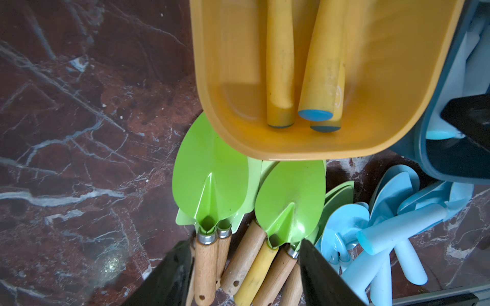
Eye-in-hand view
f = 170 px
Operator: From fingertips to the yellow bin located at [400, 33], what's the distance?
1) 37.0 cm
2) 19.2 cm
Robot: 2
